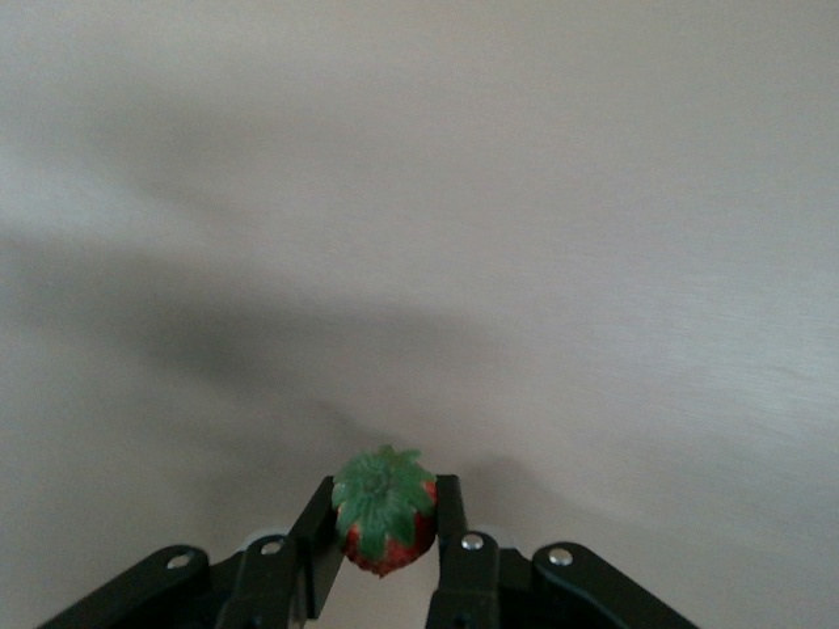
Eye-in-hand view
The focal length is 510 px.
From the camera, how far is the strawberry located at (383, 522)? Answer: I'd estimate 11.6 centimeters.
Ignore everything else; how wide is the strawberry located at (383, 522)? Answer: I'd say 2.6 centimeters.
